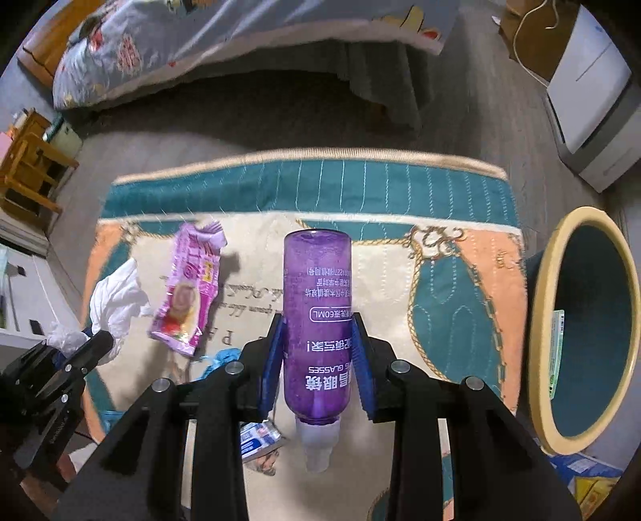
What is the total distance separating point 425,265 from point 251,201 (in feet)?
0.518

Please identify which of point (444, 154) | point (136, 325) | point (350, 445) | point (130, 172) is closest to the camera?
point (350, 445)

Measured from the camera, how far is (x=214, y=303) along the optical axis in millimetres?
199

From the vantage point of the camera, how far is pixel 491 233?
17.2 cm

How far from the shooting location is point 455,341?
0.159 m

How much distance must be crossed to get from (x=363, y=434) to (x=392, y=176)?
0.214m

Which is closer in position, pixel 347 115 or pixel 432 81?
pixel 432 81

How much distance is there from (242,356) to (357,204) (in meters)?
0.152

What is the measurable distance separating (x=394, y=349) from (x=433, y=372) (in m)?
0.037

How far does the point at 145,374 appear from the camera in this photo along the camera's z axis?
191 millimetres

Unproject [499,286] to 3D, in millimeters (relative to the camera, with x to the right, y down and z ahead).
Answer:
(149, 19, 160)

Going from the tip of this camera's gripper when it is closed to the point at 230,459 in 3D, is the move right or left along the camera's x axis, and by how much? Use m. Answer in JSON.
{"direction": "left", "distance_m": 0.021}

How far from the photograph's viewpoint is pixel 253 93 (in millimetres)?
587

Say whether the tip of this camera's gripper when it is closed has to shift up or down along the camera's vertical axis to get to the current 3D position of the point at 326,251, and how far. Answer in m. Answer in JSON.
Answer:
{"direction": "up", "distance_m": 0.041}

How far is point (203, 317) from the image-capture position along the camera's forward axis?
18.4cm

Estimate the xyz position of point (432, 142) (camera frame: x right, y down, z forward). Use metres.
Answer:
(0.261, -0.274, 0.469)

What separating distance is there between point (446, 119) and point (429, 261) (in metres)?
0.528

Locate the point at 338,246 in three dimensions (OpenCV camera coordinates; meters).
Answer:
(0.009, -0.007, 0.106)

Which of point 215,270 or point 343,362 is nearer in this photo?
point 343,362

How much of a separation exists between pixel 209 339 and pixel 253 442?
0.096 m

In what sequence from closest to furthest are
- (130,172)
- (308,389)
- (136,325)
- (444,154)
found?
(308,389) → (136,325) → (444,154) → (130,172)

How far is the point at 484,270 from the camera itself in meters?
0.166

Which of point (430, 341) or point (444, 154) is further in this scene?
point (444, 154)

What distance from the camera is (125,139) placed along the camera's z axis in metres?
0.665

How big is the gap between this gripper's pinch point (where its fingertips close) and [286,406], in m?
0.090

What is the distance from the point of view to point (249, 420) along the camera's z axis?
6.3 centimetres

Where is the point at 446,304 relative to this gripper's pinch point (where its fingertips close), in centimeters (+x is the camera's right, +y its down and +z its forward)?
(9.7, -0.5, 3.8)
